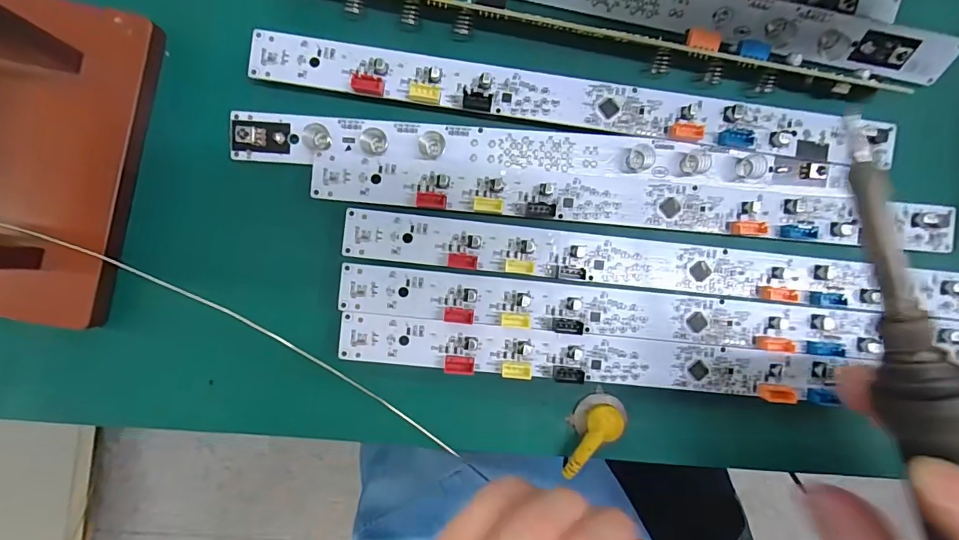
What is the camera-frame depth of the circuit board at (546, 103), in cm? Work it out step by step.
Opposite edges: (249, 54), (840, 140)
Real span across the line of sight ≈ 26.8 cm
Apparent span = sqrt((840 - 249)^2 + (140 - 54)^2) = 597 px
Focal length ≈ 460 px
Distance = focal length * real span / apparent span = 460 * 26.8 / 597 = 20.6 cm
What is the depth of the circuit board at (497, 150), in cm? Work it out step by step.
Opposite edges: (229, 134), (840, 174)
Real span across the line of sight ≈ 27.6 cm
Apparent span = sqrt((840 - 229)^2 + (174 - 134)^2) = 612 px
Distance = focal length * real span / apparent span = 460 * 27.6 / 612 = 20.7 cm
